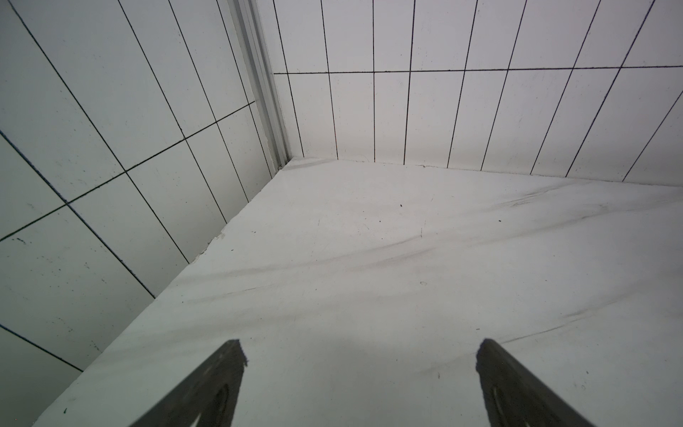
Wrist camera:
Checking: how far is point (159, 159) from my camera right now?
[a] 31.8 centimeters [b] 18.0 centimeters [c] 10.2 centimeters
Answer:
[a] 31.8 centimeters
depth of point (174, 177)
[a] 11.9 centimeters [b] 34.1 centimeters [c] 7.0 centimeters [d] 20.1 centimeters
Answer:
[b] 34.1 centimeters
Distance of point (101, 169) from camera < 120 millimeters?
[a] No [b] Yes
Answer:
[a] No
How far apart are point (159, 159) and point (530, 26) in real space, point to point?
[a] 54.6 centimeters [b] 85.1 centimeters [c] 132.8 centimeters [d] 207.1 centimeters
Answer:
[a] 54.6 centimeters
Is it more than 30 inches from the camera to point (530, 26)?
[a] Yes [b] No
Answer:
[b] No
